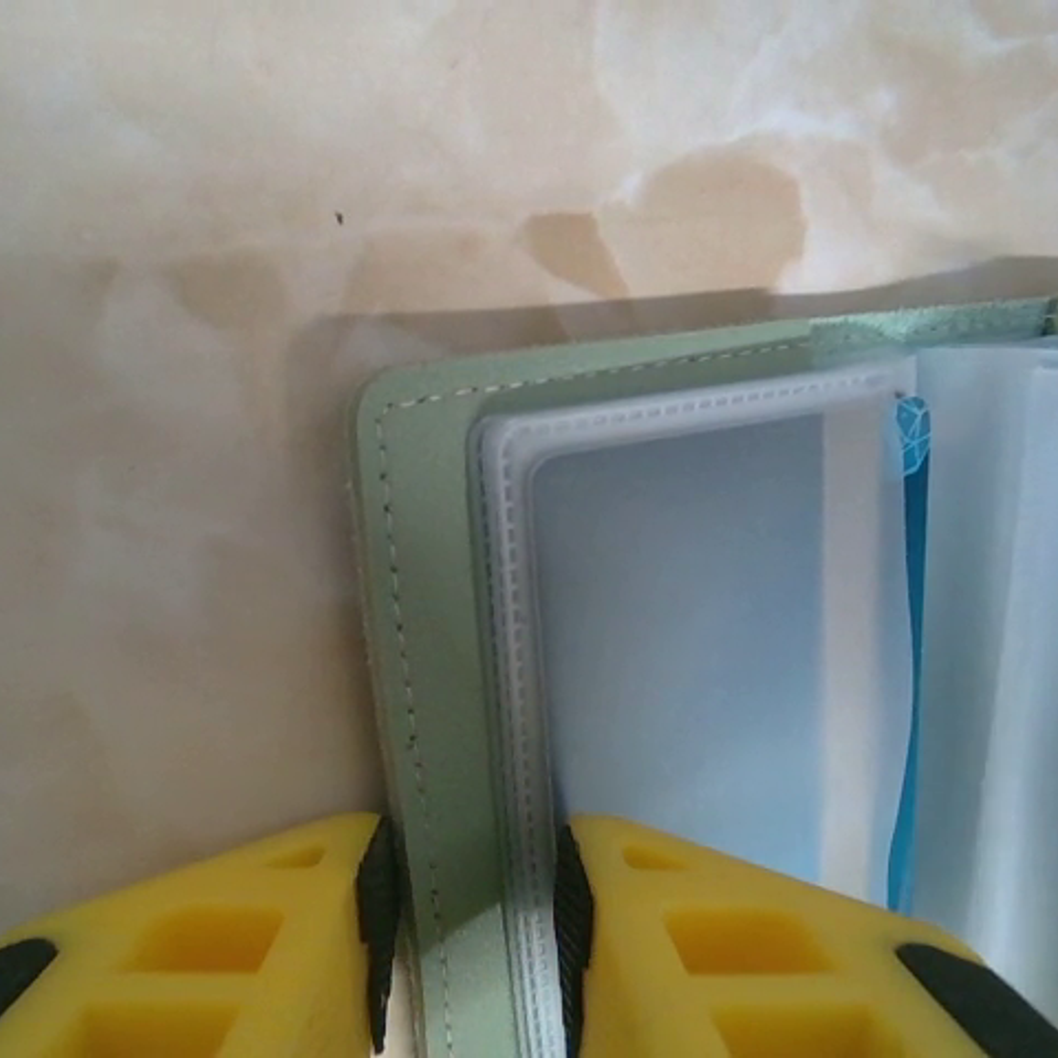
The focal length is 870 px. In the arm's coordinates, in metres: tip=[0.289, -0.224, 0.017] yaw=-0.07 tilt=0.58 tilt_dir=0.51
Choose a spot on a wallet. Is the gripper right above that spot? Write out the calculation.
Wallet: pixel (803, 596)
Going straight down, the gripper lands at: (475, 852)
Offset right in the image ≈ 0.042 m
Offset up in the image ≈ 0.025 m
Image right, in the arm's axes = (cos(yaw), sin(yaw)) = (cos(-0.07), sin(-0.07)) = (0.998, -0.070)
Image up, in the arm's axes = (-sin(yaw), cos(yaw)) = (0.070, 0.998)
Move = offset right * image right + offset up * image up = 0.042 * (0.998, -0.070) + 0.025 * (0.070, 0.998) = (0.044, 0.022) m
Target = tip + move = (0.289, -0.224) + (0.044, 0.022) = (0.333, -0.202) m
Distance to move = sqrt(0.044^2 + 0.022^2) = 0.049 m
Lined up (within 0.02 m)? 0.049 >= 0.02, so no
